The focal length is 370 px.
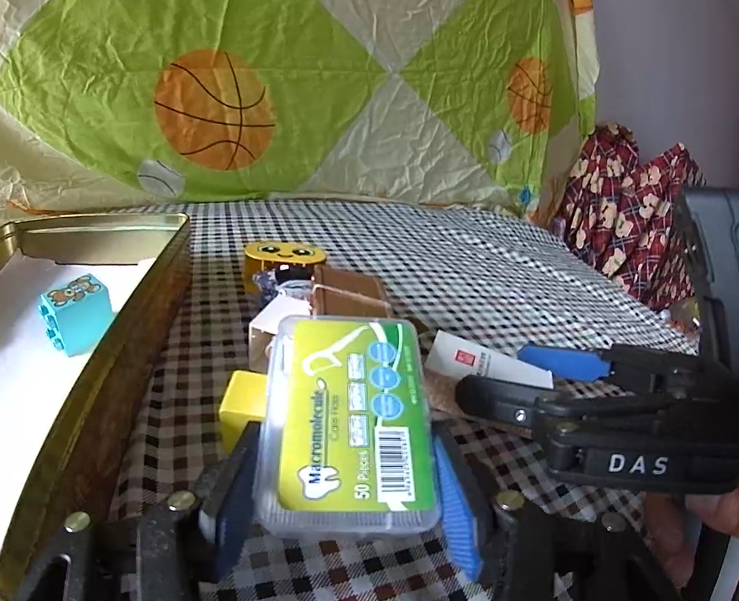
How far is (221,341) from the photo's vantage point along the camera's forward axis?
8.28 inches

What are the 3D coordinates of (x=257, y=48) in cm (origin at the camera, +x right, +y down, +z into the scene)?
(-12.7, -31.0, 35.5)

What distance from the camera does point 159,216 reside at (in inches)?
9.64

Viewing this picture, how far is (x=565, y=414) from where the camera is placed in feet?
0.376

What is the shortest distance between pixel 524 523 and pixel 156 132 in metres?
0.476

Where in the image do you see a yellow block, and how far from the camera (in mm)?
[243,407], 133 mm

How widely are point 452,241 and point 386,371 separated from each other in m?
0.386

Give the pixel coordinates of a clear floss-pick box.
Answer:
[351, 425]

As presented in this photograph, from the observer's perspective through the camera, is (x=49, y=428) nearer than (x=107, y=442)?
Yes

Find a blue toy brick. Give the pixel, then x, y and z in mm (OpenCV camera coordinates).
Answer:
(78, 314), at (-161, 3, 157)

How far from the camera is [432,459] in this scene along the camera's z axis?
9.7 centimetres

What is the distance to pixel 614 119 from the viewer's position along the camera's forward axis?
28.83 inches

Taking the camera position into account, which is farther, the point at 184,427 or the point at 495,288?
the point at 495,288

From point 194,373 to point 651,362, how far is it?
24.8 cm

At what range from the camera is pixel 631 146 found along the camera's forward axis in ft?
2.427

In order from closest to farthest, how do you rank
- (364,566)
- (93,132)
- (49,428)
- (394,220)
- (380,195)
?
(49,428)
(364,566)
(93,132)
(394,220)
(380,195)

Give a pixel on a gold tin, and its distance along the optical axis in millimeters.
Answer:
(80, 387), 94 millimeters

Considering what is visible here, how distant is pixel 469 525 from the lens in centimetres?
6.8

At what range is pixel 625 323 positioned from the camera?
376mm

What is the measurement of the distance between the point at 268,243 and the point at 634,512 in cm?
31.1

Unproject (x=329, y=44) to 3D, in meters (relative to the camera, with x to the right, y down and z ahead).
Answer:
(-0.045, -0.337, 0.393)
